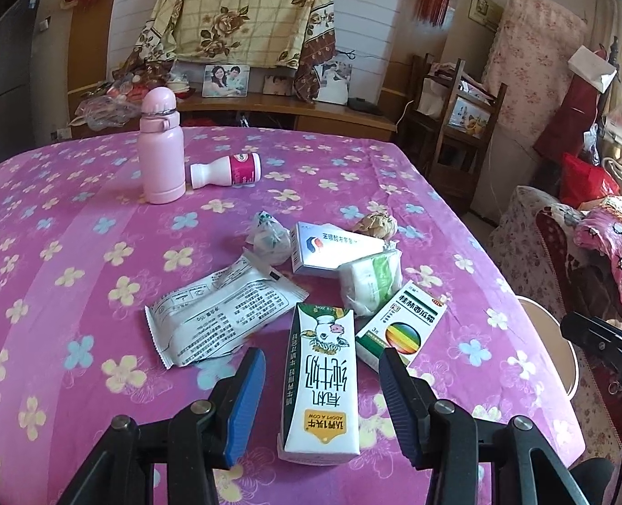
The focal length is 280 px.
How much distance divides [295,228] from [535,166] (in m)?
1.803

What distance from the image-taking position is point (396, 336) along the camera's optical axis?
22.1cm

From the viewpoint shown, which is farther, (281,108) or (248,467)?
(281,108)

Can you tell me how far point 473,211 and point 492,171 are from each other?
317 mm

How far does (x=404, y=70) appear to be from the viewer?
1448 millimetres

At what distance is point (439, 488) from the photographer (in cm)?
3.9

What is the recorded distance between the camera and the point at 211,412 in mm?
69

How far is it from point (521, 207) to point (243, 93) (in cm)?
145.4

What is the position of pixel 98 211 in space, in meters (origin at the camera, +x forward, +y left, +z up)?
(0.337, 0.328, 0.073)

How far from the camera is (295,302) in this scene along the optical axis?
0.248 m

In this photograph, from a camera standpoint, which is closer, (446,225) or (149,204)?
(149,204)

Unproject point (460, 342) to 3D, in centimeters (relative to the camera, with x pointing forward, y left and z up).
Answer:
(26.0, -16.2, -9.4)

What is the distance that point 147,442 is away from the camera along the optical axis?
0.057 metres

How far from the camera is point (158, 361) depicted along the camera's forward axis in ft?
0.637

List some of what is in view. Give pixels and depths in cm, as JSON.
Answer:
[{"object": "crumpled brown paper ball", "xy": [377, 224], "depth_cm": 33.4}, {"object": "white wrapper", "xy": [216, 312], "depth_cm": 21.5}, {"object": "green medicine box", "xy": [404, 326], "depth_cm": 23.2}, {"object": "pink flask", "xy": [162, 149], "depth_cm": 31.9}]

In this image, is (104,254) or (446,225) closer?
(104,254)

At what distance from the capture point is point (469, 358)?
0.245m

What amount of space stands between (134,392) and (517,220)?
116.2 cm
